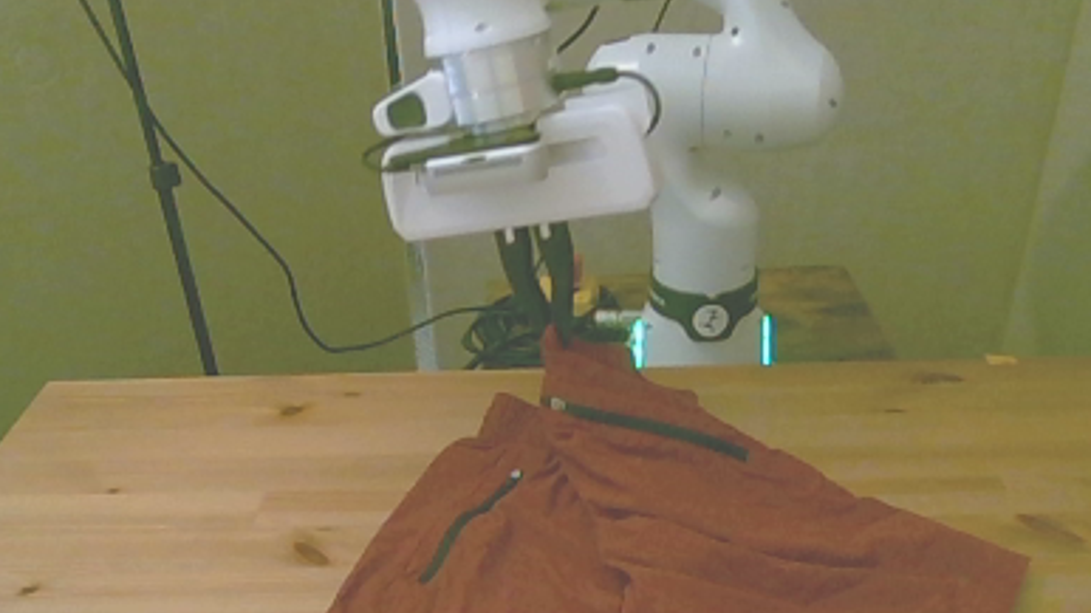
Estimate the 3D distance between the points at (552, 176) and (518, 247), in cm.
6.3
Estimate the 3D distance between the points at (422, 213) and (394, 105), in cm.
8.1
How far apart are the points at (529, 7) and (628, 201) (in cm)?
14.0
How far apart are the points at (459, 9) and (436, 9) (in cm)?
1.7
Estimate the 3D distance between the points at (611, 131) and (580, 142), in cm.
2.4
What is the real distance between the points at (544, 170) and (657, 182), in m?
0.078
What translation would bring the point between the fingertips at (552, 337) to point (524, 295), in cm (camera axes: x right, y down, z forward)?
-2.1, -2.9, -2.3
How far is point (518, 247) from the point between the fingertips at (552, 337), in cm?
7.8
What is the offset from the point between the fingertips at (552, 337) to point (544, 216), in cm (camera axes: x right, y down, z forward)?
-0.7, -7.9, -6.5
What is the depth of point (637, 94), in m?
0.727
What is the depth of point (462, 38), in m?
0.702
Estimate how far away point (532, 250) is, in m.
0.797
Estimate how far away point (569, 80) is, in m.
0.734
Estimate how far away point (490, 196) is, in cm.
77.8
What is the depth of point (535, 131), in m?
0.744
